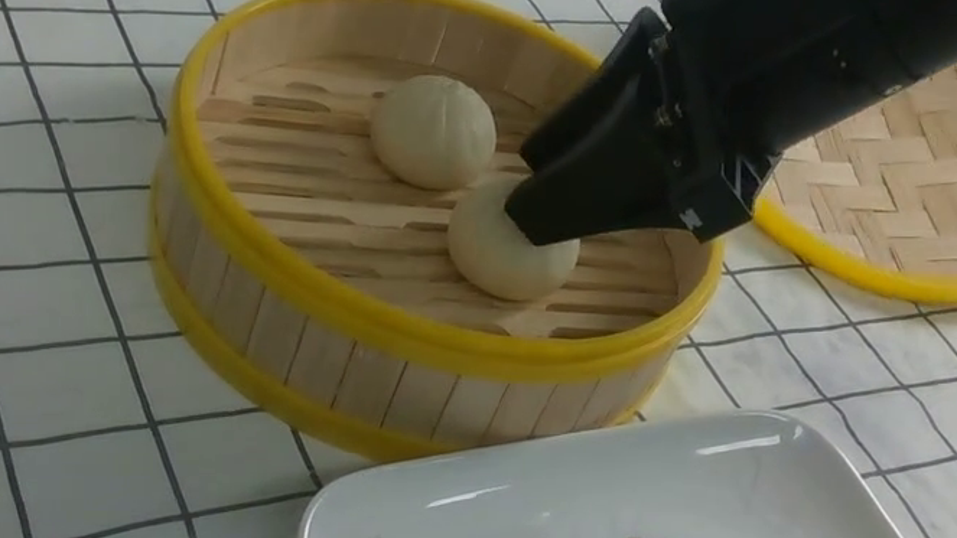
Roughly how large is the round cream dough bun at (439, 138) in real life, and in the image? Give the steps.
True span ~ 4.9 cm
Endpoints: (391, 89), (476, 175)
Span in the image = sqrt((476 - 391)**2 + (175 - 89)**2) = 121 px
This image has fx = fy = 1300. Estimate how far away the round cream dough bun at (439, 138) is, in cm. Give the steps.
Depth = focal length * true span / span in the image = 1300 * 4.9 / 121 = 52.6 cm
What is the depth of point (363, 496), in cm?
42.2
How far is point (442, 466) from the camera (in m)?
0.438
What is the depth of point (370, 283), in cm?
48.2
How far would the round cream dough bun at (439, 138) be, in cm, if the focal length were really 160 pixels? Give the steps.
Depth = focal length * true span / span in the image = 160 * 4.9 / 121 = 6.5 cm
